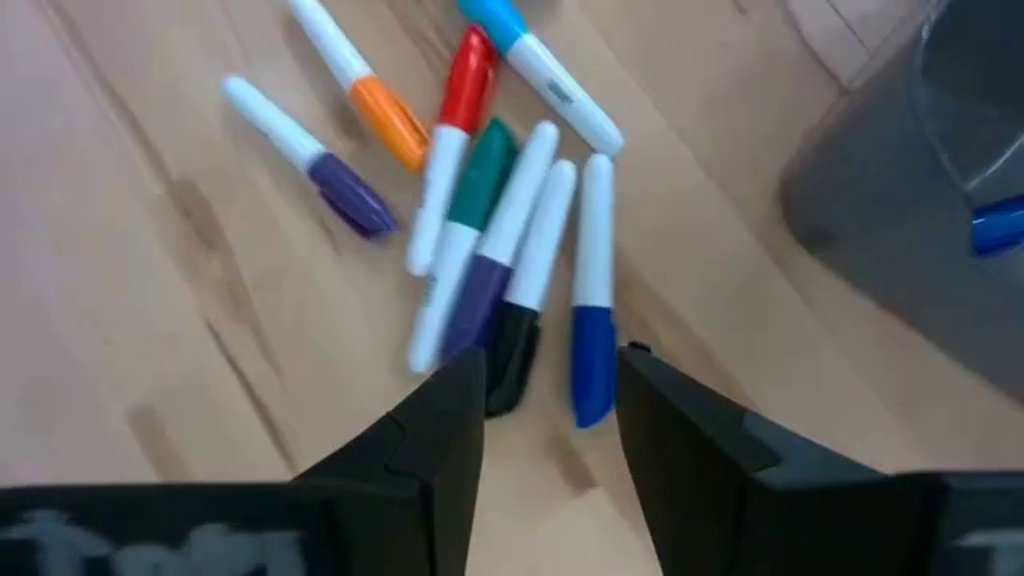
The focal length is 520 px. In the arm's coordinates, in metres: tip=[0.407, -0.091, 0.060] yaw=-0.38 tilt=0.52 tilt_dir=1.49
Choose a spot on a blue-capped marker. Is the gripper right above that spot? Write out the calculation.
Blue-capped marker: at (592, 328)
Spot straight below the gripper: (571, 366)
Offset right in the image ≈ 0.006 m
Offset up in the image ≈ 0.011 m
Image right, in the arm's axes = (cos(yaw), sin(yaw)) = (cos(-0.38), sin(-0.38)) = (0.929, -0.371)
Image up, in the arm's axes = (-sin(yaw), cos(yaw)) = (0.371, 0.929)
Move = offset right * image right + offset up * image up = 0.006 * (0.929, -0.371) + 0.011 * (0.371, 0.929) = (0.010, 0.008) m
New position = tip + move = (0.407, -0.091) + (0.010, 0.008) = (0.417, -0.083) m
Distance to move = sqrt(0.010^2 + 0.008^2) = 0.013 m
Lined up (within 0.02 m)? 0.013 < 0.02, so yes
